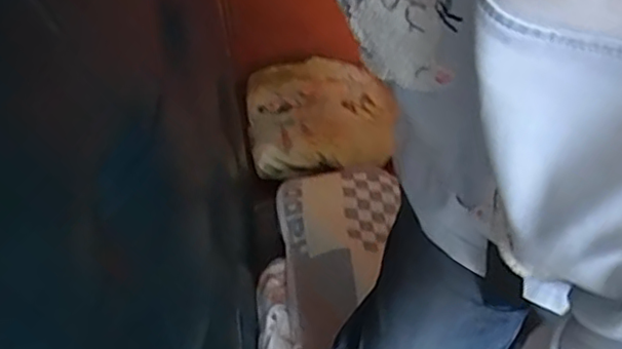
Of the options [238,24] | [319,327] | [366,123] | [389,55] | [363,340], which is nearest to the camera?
[389,55]

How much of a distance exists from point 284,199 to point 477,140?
727 millimetres

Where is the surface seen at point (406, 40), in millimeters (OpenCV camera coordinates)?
(45, -62, 299)

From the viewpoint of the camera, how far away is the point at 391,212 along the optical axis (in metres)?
1.056

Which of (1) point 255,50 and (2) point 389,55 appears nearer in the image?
(2) point 389,55

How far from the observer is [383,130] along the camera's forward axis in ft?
4.601

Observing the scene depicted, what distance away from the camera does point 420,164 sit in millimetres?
585

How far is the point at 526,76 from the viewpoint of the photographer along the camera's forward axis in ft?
0.749

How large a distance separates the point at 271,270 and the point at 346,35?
878mm

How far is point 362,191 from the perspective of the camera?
1084mm

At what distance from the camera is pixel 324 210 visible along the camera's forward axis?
1.028 metres

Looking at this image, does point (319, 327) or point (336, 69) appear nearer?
point (319, 327)

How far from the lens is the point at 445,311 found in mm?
584

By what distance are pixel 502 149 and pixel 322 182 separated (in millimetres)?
866

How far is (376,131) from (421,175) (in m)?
0.821

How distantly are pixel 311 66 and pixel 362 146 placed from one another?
35.7 centimetres

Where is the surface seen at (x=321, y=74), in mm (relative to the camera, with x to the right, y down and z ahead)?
(26, -244, 1564)

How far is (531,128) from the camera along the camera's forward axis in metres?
0.236

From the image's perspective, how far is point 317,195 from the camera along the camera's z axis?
1060 mm

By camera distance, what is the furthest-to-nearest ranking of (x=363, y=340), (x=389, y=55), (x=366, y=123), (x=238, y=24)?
1. (x=238, y=24)
2. (x=366, y=123)
3. (x=363, y=340)
4. (x=389, y=55)

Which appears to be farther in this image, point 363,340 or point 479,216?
point 363,340

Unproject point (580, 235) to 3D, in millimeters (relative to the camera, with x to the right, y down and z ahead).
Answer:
(100, 23, 238)

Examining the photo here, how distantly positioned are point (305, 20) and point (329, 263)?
864 millimetres
